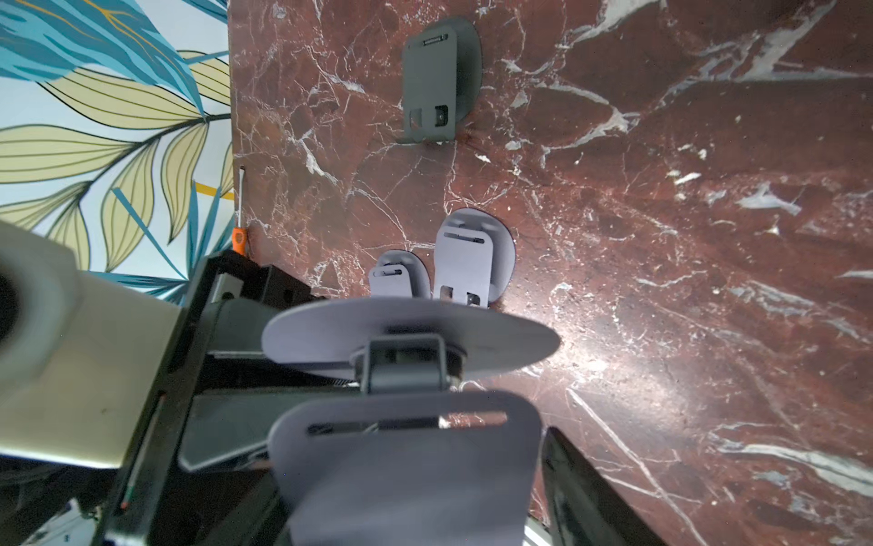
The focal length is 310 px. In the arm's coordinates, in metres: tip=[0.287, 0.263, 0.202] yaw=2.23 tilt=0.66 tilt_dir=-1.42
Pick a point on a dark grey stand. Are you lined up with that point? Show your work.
Dark grey stand: pixel (437, 85)
Going straight down, the gripper lands at: (561, 302)
Gap right in the picture ≈ -0.107 m
Gap up in the picture ≈ 0.167 m
Picture right, in the arm's axes = (cos(yaw), sin(yaw)) = (cos(2.23), sin(2.23)) = (-0.612, 0.790)
Picture up, in the arm's axes = (-sin(yaw), cos(yaw)) = (-0.790, -0.612)
Move = gap right * picture right + gap up * picture up = -0.107 * (-0.612, 0.790) + 0.167 * (-0.790, -0.612) = (-0.066, -0.187) m
Target = tip + move = (0.287, 0.263) + (-0.066, -0.187) = (0.221, 0.076) m
Length of the move = sqrt((-0.066)^2 + (-0.187)^2) = 0.198 m
Lined up (within 0.02 m)? 0.198 >= 0.02, so no
